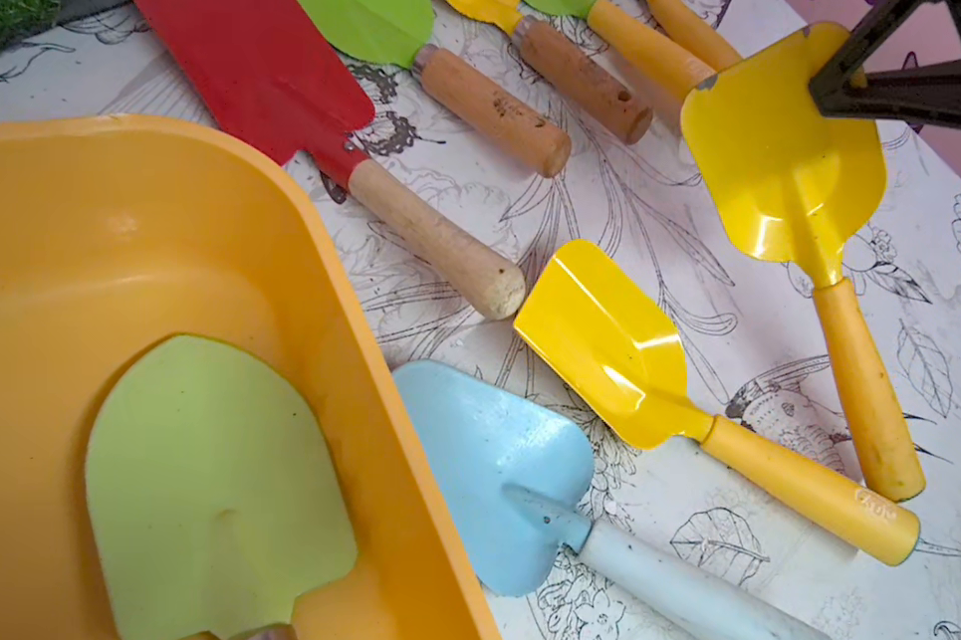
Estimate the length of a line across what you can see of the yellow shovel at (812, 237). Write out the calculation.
True size ≈ 19.2 cm
Edge pixels: (756, 54), (894, 499)
Size in pixels = √((894 − 756)² + (499 − 54)²) = 466 px
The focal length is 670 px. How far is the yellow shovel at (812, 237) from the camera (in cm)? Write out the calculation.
Distance = focal length × true size / size in pixels = 670 × 19.2 / 466 = 27.6 cm
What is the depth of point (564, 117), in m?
0.362
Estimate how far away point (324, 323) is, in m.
0.212
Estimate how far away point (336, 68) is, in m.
0.305
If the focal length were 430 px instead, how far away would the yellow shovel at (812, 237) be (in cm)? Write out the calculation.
Distance = focal length × true size / size in pixels = 430 × 19.2 / 466 = 17.7 cm
